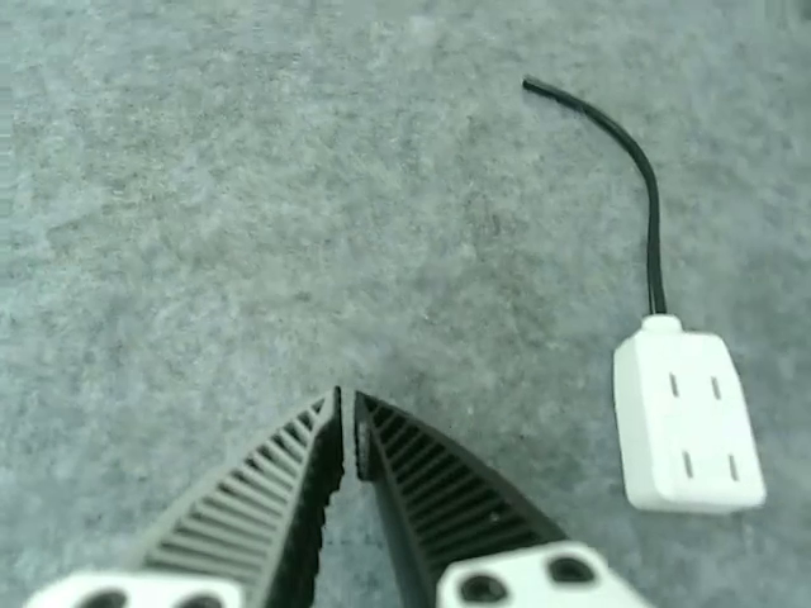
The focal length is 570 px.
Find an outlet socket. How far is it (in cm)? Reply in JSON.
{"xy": [687, 424], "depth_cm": 15.1}
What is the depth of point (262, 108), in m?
0.23
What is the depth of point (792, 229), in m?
0.20
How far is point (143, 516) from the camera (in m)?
0.16
